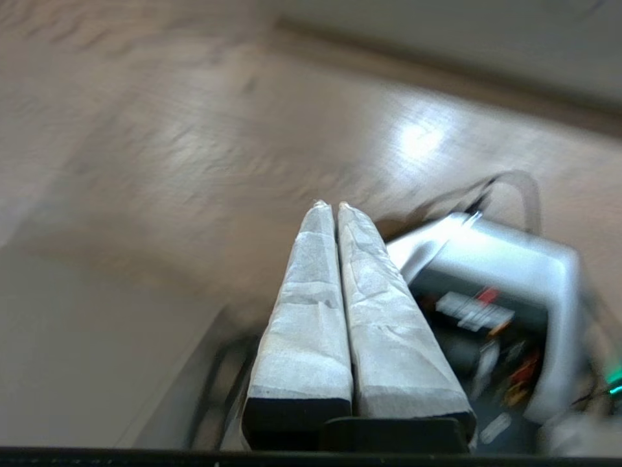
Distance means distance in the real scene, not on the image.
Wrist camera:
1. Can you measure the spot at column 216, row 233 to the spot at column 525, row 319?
68.0 centimetres.
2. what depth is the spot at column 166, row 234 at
102.4 centimetres.
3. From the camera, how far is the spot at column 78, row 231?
103.8 centimetres.
